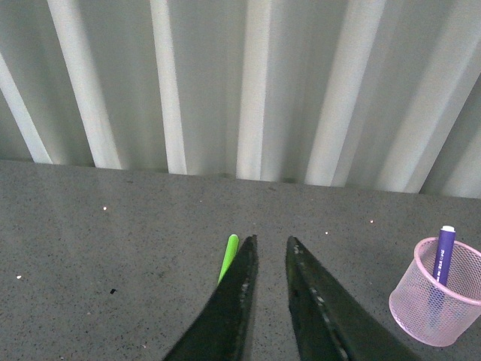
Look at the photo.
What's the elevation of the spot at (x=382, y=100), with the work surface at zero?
17.6 cm
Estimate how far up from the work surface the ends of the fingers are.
27.1 cm
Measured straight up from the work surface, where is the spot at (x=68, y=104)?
12.5 cm
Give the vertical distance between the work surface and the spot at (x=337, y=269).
0.0 cm
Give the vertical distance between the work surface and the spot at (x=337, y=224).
0.0 cm
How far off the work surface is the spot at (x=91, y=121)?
11.0 cm
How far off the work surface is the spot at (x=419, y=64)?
24.2 cm
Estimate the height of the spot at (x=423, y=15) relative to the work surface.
31.4 cm
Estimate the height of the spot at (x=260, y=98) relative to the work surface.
17.9 cm
